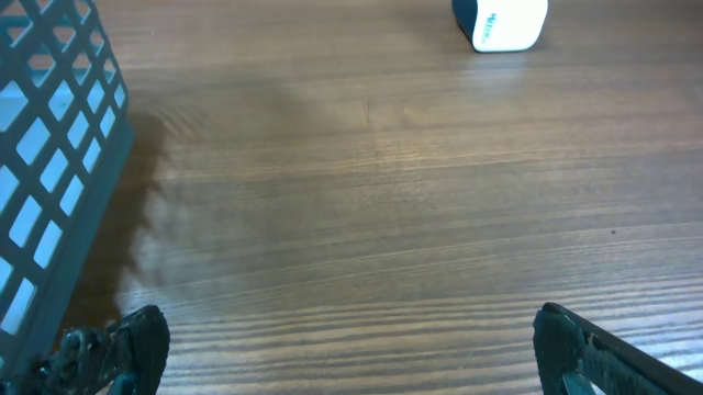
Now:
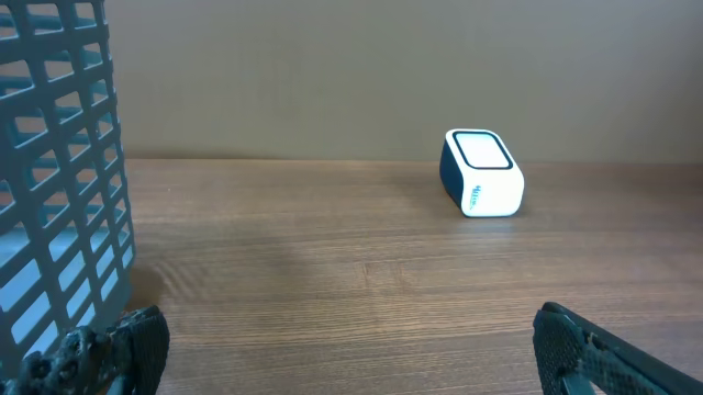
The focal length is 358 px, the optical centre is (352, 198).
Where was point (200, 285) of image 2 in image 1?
[201, 127]
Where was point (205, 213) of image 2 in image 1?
[196, 56]
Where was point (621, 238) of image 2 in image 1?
[643, 72]
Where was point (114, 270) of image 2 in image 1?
[109, 108]
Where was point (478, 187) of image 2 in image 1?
[493, 15]
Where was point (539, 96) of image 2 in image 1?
out of view
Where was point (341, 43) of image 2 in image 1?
out of view
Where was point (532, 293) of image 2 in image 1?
[536, 127]
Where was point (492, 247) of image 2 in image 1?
[501, 83]
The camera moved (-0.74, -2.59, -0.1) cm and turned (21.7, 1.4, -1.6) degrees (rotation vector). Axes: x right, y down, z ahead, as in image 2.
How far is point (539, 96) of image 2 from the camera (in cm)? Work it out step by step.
In image 1: out of view, so can't triangulate
Depth by eye ≈ 62.0 cm
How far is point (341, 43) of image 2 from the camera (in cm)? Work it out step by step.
In image 1: out of view, so can't triangulate
Depth by eye ≈ 53.8 cm
